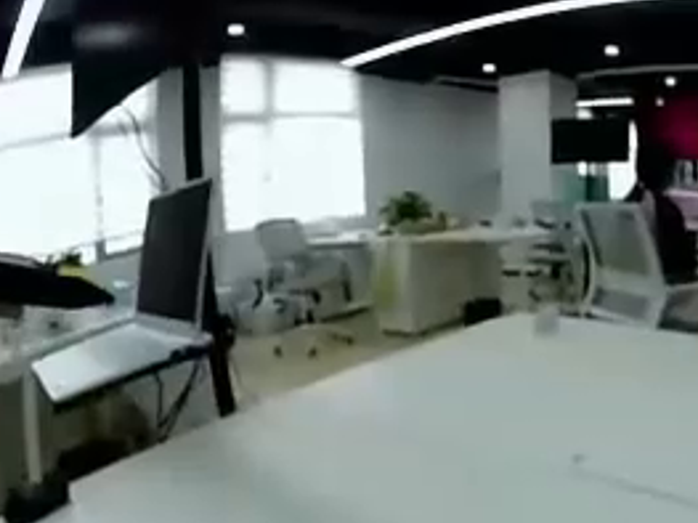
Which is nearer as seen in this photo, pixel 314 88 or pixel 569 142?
pixel 569 142

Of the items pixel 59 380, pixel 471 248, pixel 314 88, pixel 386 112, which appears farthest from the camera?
pixel 386 112

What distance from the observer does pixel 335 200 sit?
5.890m

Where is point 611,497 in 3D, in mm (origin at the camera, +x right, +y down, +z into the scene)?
(237, 211, 436)

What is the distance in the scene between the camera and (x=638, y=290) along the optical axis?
6.612 feet

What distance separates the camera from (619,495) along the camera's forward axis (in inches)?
17.35

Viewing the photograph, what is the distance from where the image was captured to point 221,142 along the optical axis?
17.278ft

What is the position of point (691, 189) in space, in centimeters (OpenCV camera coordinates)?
(175.2, -47.8, 258.8)

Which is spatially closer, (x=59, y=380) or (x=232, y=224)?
(x=59, y=380)

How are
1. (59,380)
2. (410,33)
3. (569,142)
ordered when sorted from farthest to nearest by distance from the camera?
(410,33), (569,142), (59,380)

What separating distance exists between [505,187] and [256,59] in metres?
3.192

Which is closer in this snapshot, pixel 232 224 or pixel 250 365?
pixel 250 365

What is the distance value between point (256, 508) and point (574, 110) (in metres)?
6.644

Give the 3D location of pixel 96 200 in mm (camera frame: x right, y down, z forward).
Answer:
(-2203, -648, 4555)

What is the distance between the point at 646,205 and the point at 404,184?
437.6 centimetres

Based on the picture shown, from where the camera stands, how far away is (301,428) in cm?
72.2

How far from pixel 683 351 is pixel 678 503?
0.530 m

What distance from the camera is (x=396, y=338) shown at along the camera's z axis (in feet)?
13.437

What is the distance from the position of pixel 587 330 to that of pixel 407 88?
5834 millimetres

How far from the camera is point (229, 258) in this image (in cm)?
525.5

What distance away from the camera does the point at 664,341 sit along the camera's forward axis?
0.927 metres

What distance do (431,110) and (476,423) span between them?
6365mm

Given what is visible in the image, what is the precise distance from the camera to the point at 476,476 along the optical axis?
523 mm
